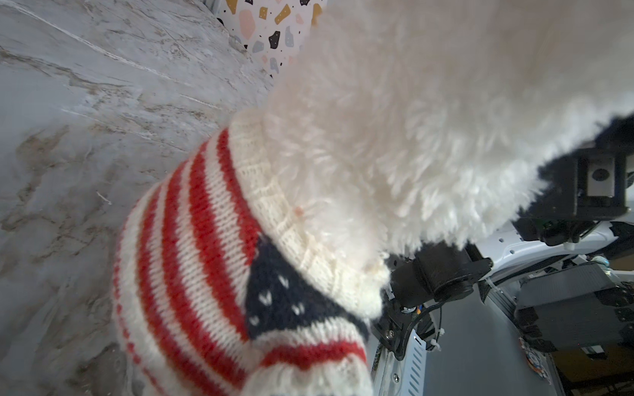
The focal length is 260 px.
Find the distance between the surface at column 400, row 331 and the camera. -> It's 38.0 cm away.
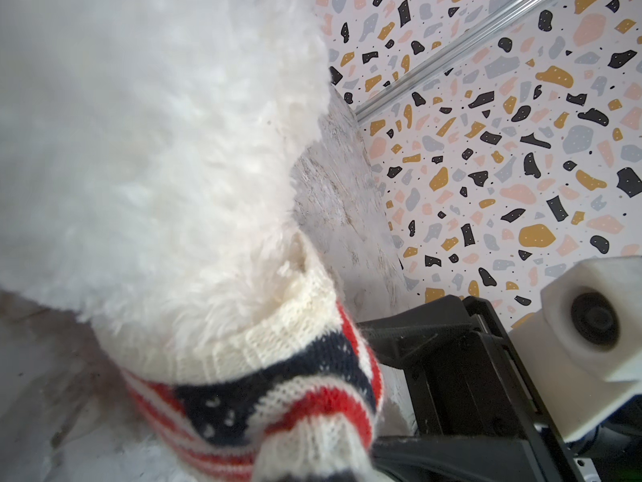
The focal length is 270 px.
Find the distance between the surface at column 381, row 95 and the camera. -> It's 82.1 cm away.
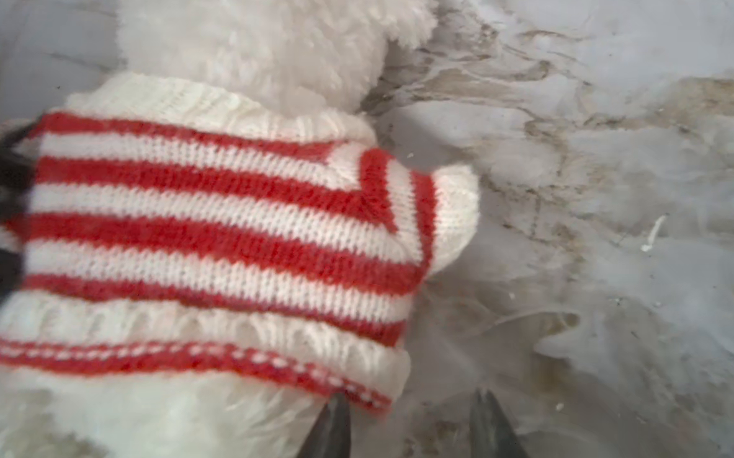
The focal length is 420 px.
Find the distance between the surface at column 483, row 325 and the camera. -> It's 17.0 cm away.
